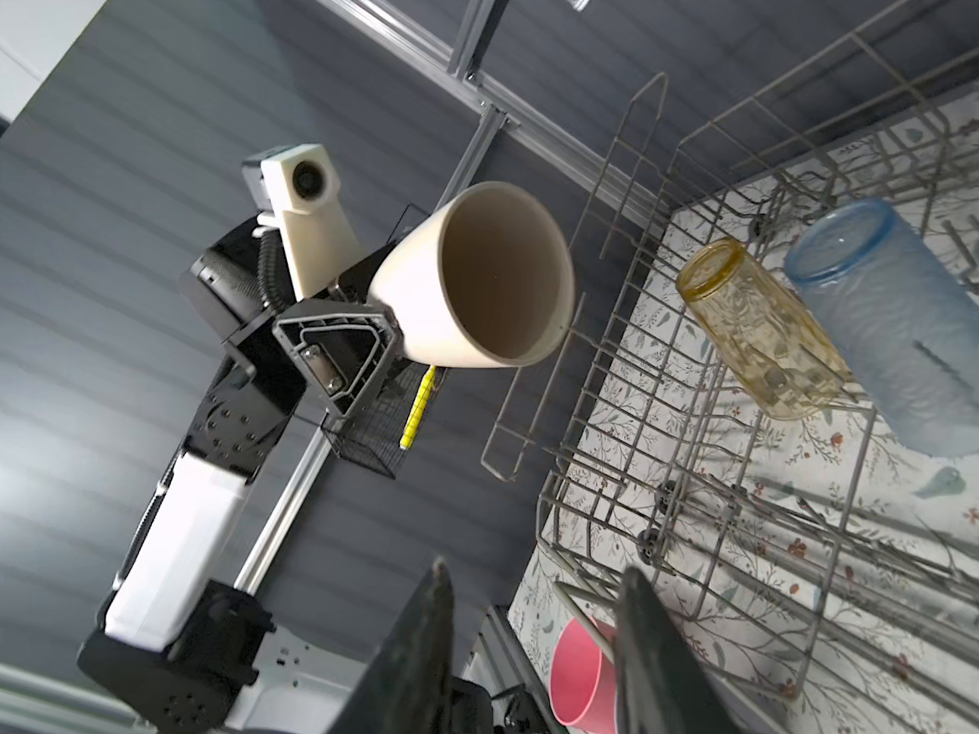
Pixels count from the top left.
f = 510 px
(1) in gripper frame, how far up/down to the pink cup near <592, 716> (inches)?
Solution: down: 14.8 in
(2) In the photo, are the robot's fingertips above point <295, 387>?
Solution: no
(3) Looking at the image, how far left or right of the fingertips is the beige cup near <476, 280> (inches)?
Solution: left: 1.4 in
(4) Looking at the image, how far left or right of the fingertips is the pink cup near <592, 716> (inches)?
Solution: right: 1.7 in
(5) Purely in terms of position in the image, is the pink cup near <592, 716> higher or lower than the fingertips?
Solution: lower
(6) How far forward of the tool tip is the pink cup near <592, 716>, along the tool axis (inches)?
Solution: around 6.6 in
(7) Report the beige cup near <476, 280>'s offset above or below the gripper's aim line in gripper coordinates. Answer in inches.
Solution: down: 0.9 in
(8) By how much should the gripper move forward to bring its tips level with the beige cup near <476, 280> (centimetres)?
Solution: around 18.5 cm
